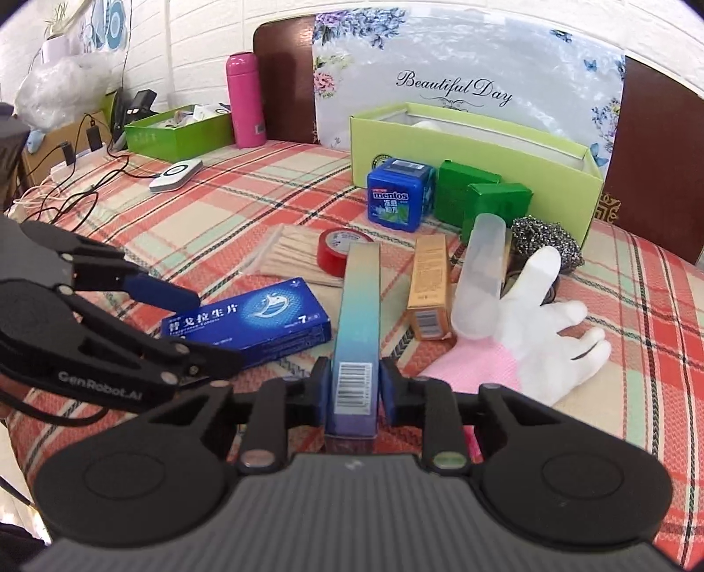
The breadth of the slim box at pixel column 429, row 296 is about 1 in.
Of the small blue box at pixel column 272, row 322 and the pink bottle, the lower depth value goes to the small blue box.
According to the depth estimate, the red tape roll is 10 in from the camera.
